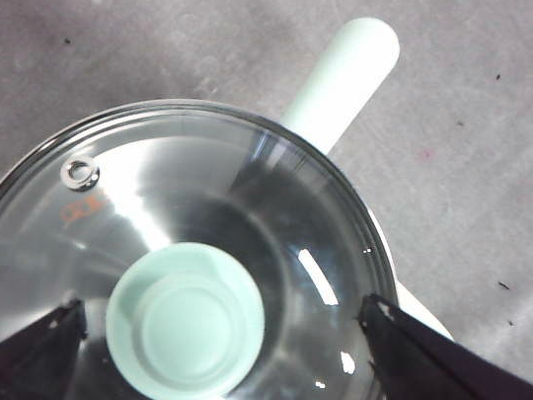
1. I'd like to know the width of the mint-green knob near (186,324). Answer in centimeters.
I'd put it at 5.0 cm.
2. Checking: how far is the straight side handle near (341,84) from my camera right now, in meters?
Roughly 0.202 m.
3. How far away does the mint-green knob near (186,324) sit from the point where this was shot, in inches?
Depth: 4.6 in.
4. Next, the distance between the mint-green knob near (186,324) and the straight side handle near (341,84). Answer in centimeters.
It's about 13.6 cm.
